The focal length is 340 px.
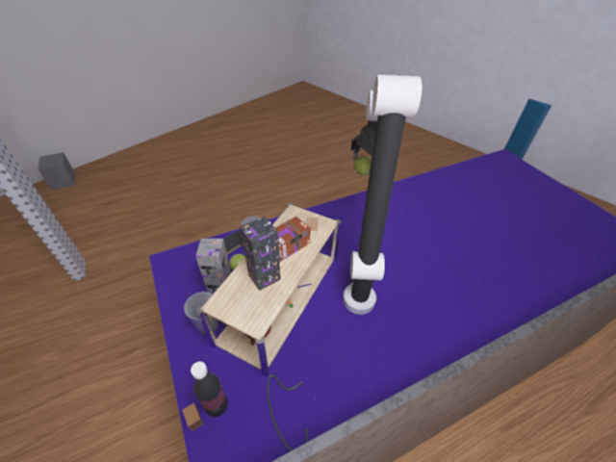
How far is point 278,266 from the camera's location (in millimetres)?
898

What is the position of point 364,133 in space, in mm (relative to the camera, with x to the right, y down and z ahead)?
(177, -308, 1058)

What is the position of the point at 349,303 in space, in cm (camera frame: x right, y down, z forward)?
(13.5, 23.4, 108.4)

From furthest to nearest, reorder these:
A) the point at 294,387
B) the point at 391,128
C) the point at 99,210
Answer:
the point at 99,210 → the point at 294,387 → the point at 391,128

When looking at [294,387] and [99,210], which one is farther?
[99,210]

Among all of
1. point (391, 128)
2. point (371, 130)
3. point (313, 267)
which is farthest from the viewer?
point (313, 267)

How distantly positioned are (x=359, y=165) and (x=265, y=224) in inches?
20.29

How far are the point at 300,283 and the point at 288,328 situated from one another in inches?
6.95

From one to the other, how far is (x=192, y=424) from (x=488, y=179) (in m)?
1.594

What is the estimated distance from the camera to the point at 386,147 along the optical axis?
0.759m

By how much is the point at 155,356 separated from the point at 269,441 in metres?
1.083

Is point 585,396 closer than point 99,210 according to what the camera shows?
Yes

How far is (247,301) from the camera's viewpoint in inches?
35.17

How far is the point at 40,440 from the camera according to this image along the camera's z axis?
141.8 cm

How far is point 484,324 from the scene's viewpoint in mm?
1077

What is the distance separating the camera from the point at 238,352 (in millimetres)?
989

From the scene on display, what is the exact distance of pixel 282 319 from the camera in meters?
1.070

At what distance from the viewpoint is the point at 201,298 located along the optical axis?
3.361 feet

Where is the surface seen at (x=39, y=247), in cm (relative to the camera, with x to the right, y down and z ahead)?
(-173.5, 10.9, 217.5)

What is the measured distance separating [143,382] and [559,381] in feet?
6.563

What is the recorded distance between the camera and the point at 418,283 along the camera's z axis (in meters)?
1.188

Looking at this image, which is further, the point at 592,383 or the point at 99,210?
the point at 99,210

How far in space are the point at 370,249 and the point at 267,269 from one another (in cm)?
28.6
